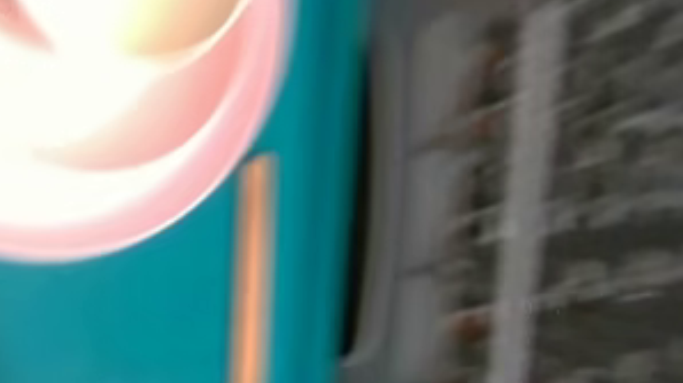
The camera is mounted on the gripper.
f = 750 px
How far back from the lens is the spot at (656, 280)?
From the viewpoint of this photo, the spot at (656, 280) is 51.9cm away.
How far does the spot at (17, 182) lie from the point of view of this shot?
The estimated depth of the spot at (17, 182) from the camera is 24.8cm.
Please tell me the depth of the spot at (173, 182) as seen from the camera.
In camera coordinates, the spot at (173, 182) has a depth of 28.2cm.
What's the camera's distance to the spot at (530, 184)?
Relative to the camera, the spot at (530, 184) sits at a depth of 29.5cm.
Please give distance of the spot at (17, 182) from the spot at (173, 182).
The distance from the spot at (17, 182) to the spot at (173, 182) is 5.9cm.
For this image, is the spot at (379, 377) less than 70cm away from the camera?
Yes
